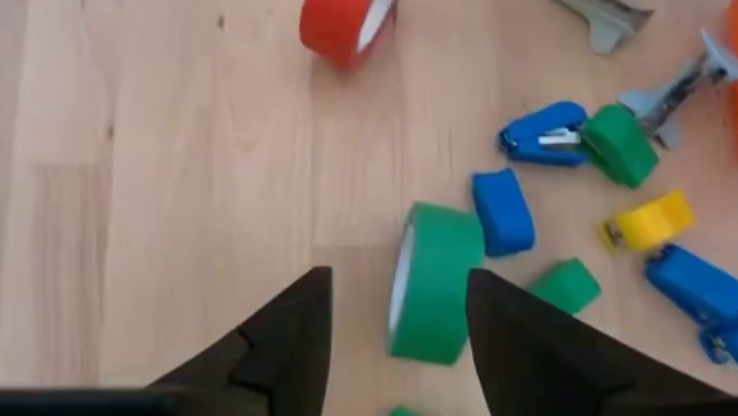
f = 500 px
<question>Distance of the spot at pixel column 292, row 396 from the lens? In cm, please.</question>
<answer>around 6.8 cm</answer>
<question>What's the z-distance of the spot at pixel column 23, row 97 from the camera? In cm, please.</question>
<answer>around 22.9 cm</answer>
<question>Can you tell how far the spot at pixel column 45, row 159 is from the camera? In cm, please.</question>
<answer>around 22.4 cm</answer>
